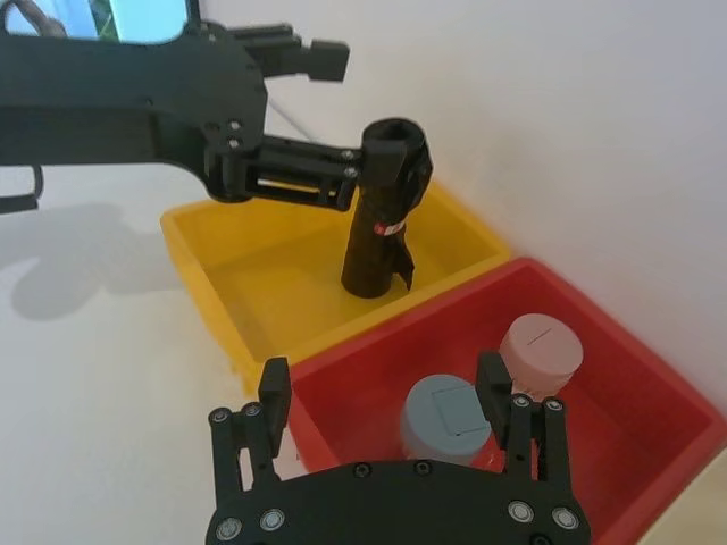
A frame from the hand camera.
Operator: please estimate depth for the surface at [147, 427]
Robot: About 31.3 cm.
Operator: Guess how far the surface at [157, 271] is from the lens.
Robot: About 40.1 cm.
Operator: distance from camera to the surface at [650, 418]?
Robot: About 31.9 cm.
